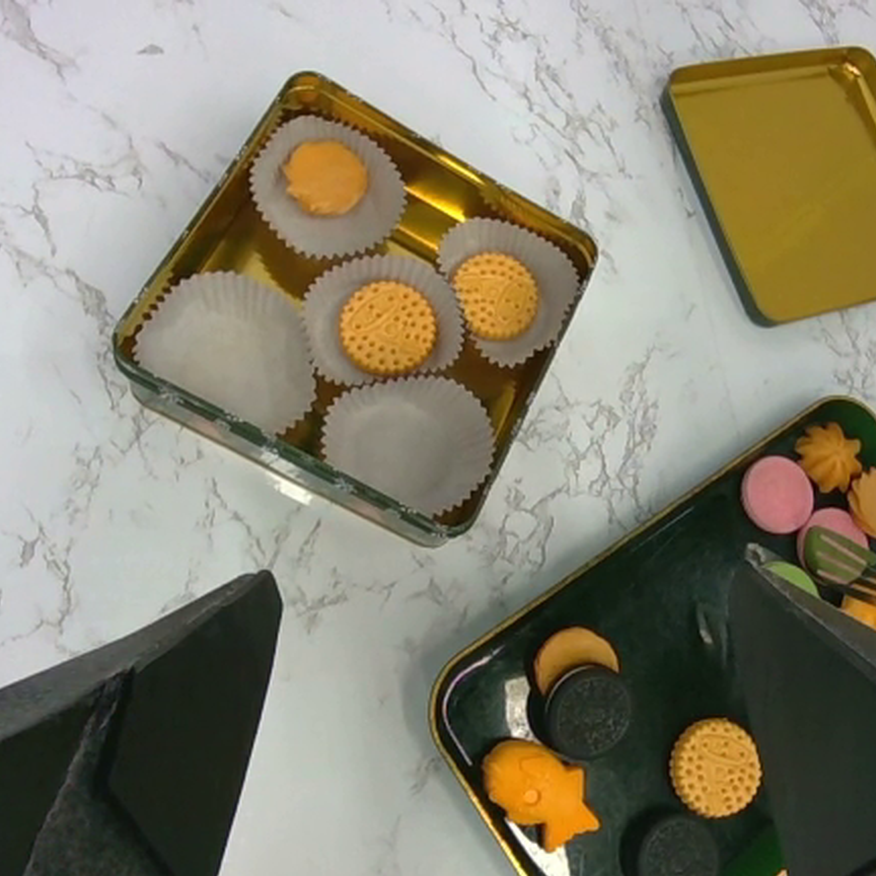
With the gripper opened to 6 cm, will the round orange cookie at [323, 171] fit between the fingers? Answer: yep
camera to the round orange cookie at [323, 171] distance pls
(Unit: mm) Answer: 394 mm
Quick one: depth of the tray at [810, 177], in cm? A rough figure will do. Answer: 52 cm
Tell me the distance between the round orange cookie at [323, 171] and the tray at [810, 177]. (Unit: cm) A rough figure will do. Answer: 32 cm
